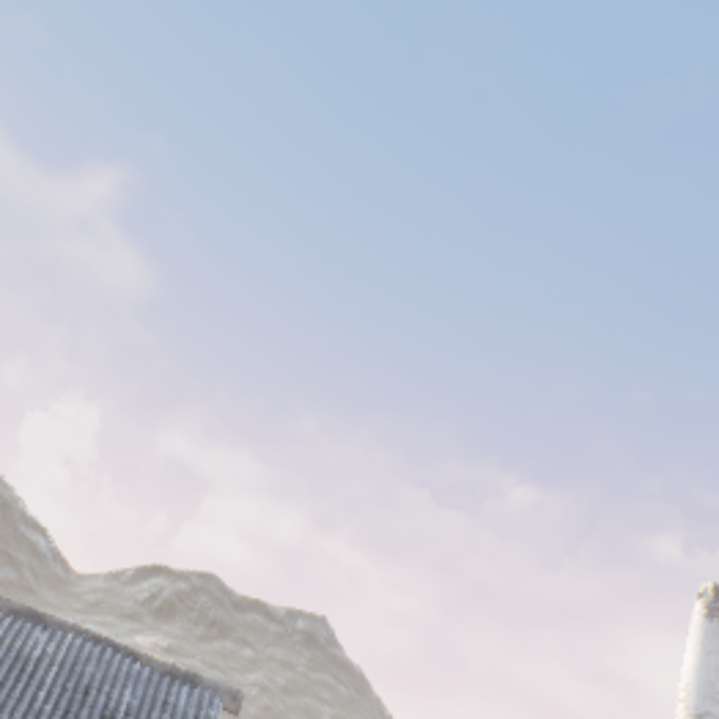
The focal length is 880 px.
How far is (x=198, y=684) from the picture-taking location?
49.3 feet

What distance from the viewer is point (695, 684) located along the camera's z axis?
19096mm

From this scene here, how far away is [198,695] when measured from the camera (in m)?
14.8

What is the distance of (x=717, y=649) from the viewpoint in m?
19.5

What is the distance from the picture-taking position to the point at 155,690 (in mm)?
14432

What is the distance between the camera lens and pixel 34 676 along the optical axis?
13.5m
